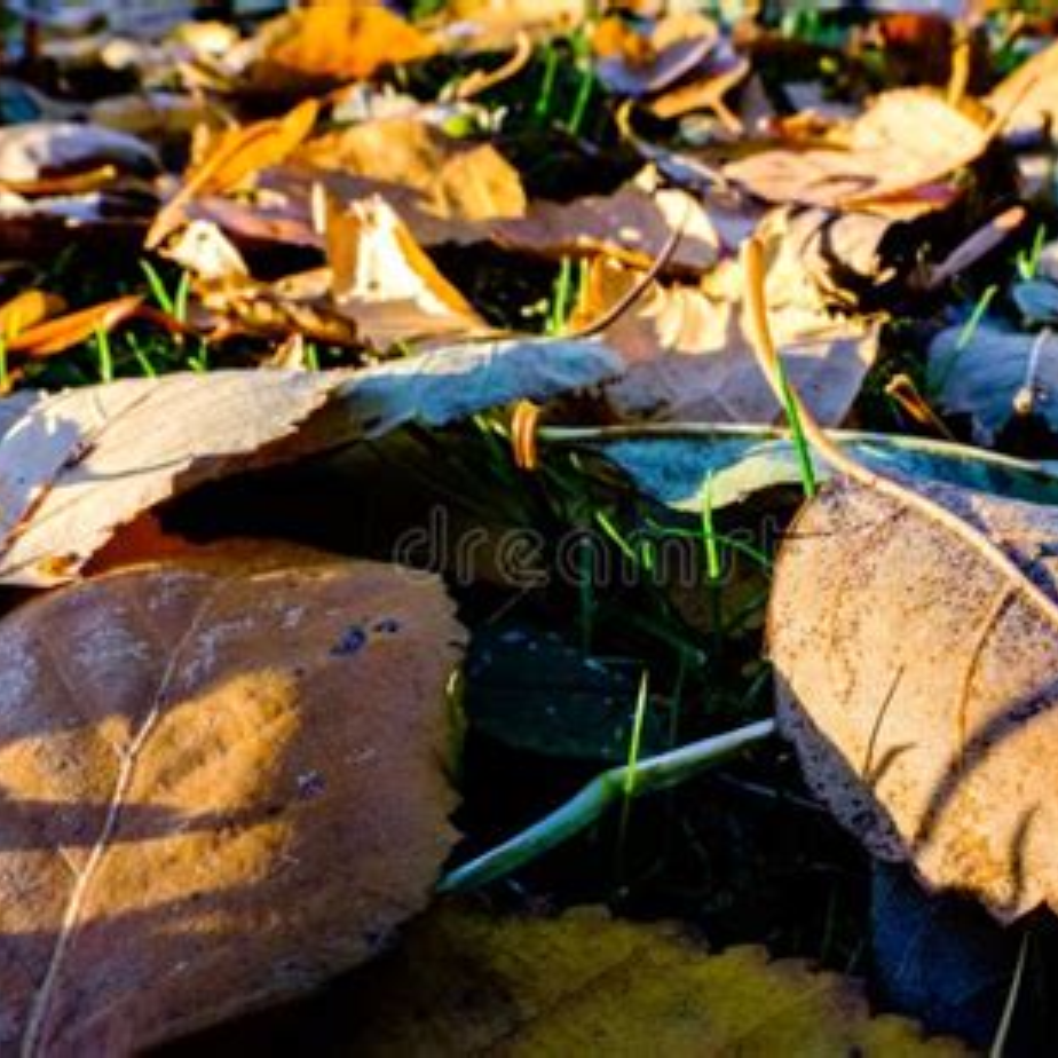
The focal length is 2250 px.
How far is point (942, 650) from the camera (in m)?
0.229
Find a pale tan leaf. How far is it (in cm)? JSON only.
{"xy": [118, 462], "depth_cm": 25.9}
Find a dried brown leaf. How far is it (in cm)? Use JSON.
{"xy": [719, 355], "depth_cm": 31.1}
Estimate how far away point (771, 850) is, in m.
0.248
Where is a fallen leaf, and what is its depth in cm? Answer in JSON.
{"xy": [1052, 482], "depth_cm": 27.7}
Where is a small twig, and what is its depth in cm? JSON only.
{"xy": [602, 802], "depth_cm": 23.6}
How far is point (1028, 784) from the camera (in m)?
0.219
